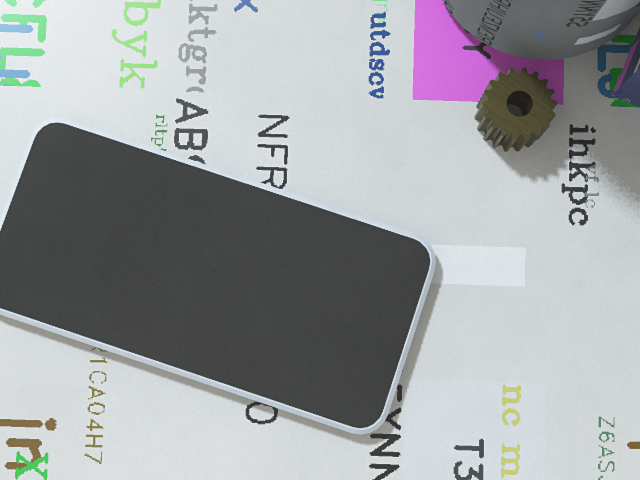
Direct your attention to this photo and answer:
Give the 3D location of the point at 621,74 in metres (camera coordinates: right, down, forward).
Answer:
(0.103, -0.056, 0.412)

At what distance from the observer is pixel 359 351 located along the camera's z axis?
396mm

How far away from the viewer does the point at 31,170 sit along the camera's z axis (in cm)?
40.4

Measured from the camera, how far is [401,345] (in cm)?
39.7

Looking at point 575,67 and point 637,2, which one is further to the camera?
point 575,67

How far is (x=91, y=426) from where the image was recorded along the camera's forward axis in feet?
1.318

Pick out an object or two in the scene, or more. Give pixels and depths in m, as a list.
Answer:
- gear (525, 100): 0.402 m

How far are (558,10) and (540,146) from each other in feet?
0.216

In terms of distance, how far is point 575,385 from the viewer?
403 millimetres

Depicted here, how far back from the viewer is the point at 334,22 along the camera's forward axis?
41.8cm

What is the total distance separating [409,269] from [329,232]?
29mm

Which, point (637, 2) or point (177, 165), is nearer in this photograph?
point (637, 2)

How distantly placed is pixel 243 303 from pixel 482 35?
120 mm

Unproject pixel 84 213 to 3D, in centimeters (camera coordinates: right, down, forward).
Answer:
(-7.8, -0.9, 40.2)

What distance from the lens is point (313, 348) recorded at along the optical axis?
0.396 m

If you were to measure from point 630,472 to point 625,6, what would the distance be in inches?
5.99

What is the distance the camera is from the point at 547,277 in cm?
40.7
